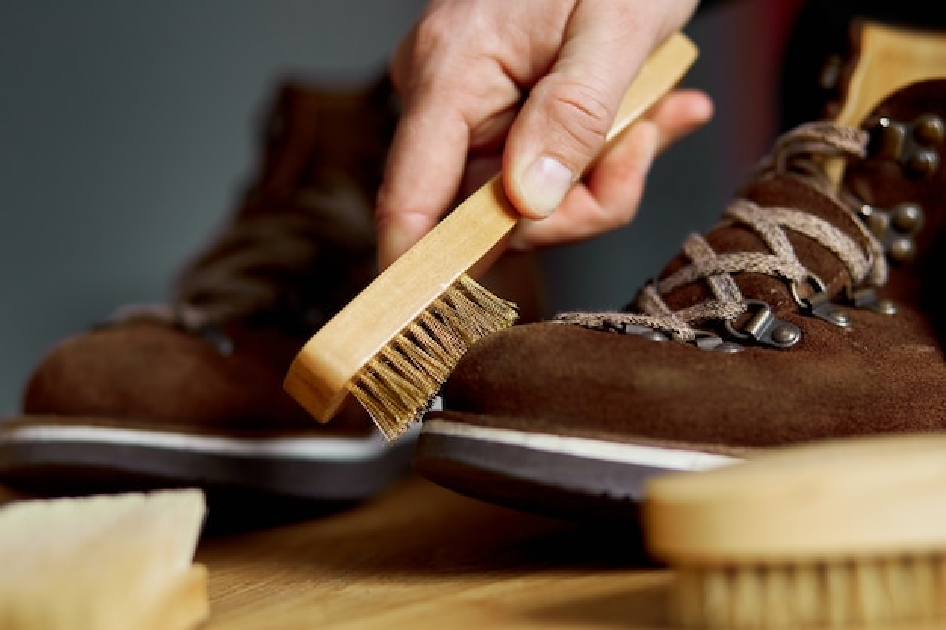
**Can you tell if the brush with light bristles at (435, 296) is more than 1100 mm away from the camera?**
nope

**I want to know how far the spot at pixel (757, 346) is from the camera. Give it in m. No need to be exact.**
0.47 m

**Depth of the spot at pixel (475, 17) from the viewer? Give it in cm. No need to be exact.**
57 cm

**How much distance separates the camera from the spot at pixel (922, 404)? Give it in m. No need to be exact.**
0.47 m

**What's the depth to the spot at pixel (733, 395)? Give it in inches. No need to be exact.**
18 in

